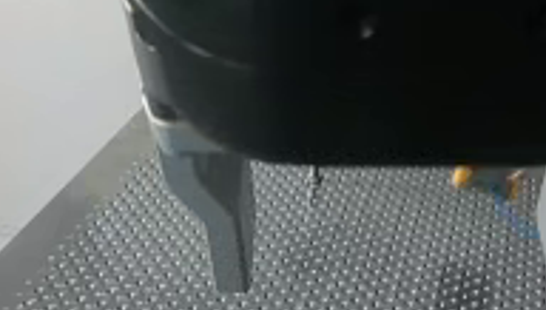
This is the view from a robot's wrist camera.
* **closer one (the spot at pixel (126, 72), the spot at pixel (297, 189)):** the spot at pixel (297, 189)
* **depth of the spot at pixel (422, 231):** 0.92 m
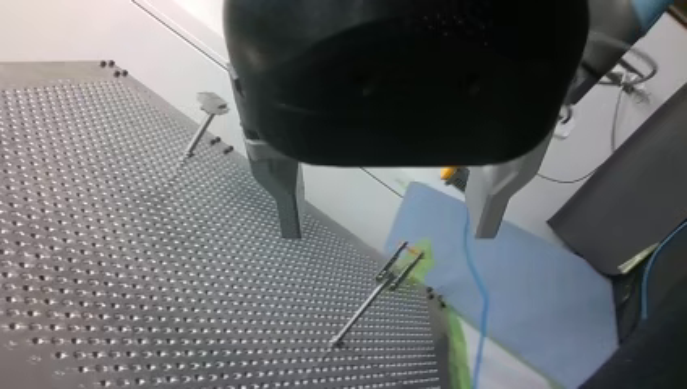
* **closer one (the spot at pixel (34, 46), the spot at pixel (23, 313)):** the spot at pixel (23, 313)
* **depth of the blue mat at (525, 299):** 1.28 m
